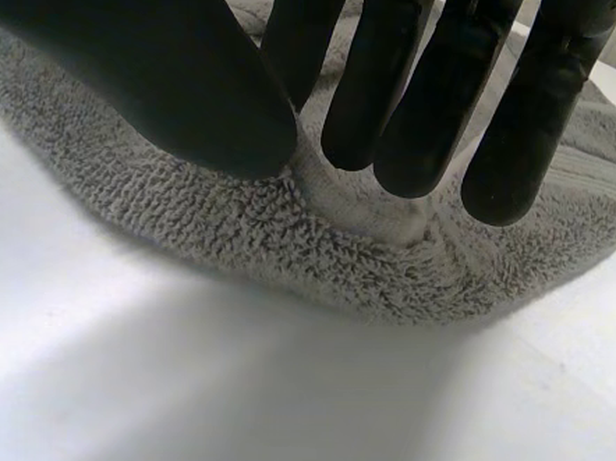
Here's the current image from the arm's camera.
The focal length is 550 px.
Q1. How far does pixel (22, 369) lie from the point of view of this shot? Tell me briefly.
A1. Looks like 0.135 meters.

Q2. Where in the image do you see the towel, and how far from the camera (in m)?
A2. (237, 229), 0.173 meters

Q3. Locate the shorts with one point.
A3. I don't see any shorts in this image.

